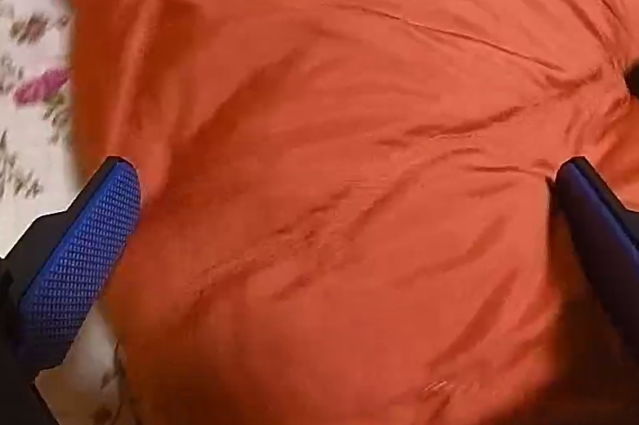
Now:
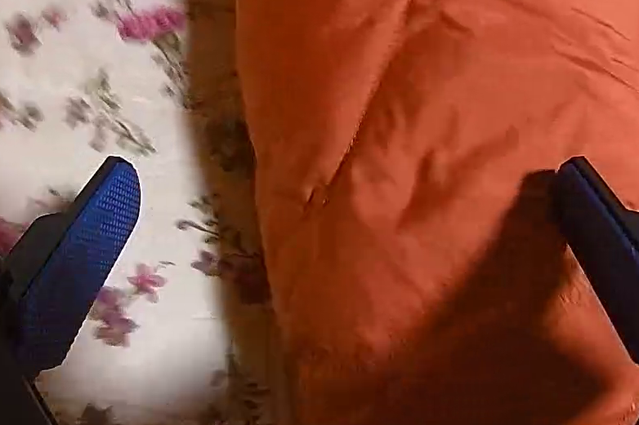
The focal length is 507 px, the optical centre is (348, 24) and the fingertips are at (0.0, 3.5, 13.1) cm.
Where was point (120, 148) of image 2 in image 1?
[15, 196]
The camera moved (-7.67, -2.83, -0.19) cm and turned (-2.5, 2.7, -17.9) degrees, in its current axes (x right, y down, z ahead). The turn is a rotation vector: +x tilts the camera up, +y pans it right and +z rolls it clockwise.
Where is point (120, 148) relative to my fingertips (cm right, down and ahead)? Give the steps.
Match in image 1: (15, 196)
Lens distortion: too large to triangulate
Estimated depth ≈ 16.6 cm
Right of the camera ≈ -8.3 cm
Down from the camera ≈ 4.5 cm
Offset = (right, down, depth) − fingertips = (-8.3, 4.5, 16.6) − (0.0, 3.5, 13.1) = (-8.3, 1.0, 3.5) cm
Would the fingertips close on that exact spot? no
